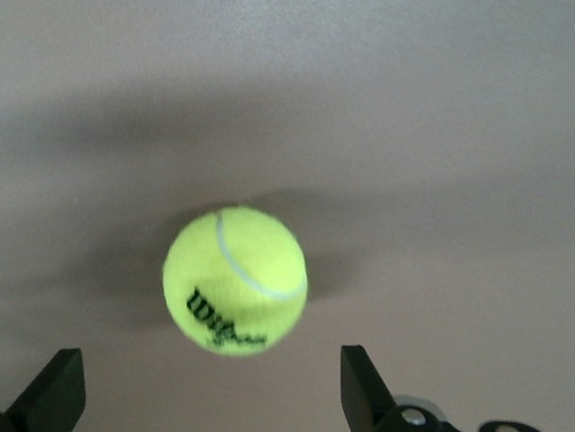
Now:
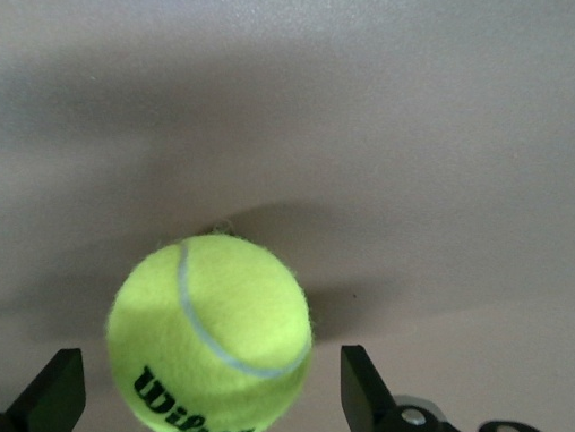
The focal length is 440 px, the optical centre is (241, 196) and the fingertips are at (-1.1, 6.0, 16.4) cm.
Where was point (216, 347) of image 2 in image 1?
[244, 275]
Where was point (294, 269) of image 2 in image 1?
[295, 233]
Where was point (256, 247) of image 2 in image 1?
[269, 215]
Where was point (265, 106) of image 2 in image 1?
[274, 119]
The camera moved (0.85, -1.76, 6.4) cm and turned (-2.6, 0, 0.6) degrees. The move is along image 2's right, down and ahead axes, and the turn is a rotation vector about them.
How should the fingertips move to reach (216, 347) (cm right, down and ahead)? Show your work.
Match in image 1: (244, 275)
Lens distortion: small
Without the rotation = (244, 275) rotated by (2.6, 0, -0.6) degrees = (245, 255)
Disparity in y = 255 - 347 = -92 px
Pixels from centre = 255 - 196 = 59 px
Depth = (focal length * move down - pixels from centre * move ahead) / disparity = (440 * (-1.76) - 59 * 6.4) / (-92) = (-774.4 - 377.6) / (-92) = -1152 / (-92) = 12.5 cm
Right of the camera = (x - centre x) * depth / focal length = (216 - 241) * 12.5 / 440 = -0.7 cm
Down from the camera = (y - centre y) * depth / focal length = (347 - 196) * 12.5 / 440 = 4.3 cm
Offset = (right, down, depth) - fingertips = (-0.7, 4.3, 12.5) - (-1.1, 6.0, 16.4) = (0.4, -1.7, -3.9) cm
Between the fingers? no
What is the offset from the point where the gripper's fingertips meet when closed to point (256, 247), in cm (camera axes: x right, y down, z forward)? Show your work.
Match in image 1: (269, 215)
Lens distortion: small
Without the rotation = (269, 215) rotated by (2.6, 0, -0.6) degrees = (269, 195)
Disparity in y = 195 - 247 = -52 px
Pixels from centre = 195 - 196 = -1 px
Depth = (focal length * move down - pixels from centre * move ahead) / disparity = (440 * (-1.76) - (-1) * 6.4) / (-52) = (-774.4 - (-6.4)) / (-52) = -768 / (-52) = 14.8 cm
Right of the camera = (x - centre x) * depth / focal length = (256 - 241) * 14.8 / 440 = 0.5 cm
Down from the camera = (y - centre y) * depth / focal length = (247 - 196) * 14.8 / 440 = 1.7 cm
Offset = (right, down, depth) - fingertips = (0.5, 1.7, 14.8) - (-1.1, 6.0, 16.4) = (1.6, -4.3, -1.6) cm
Between the fingers? no
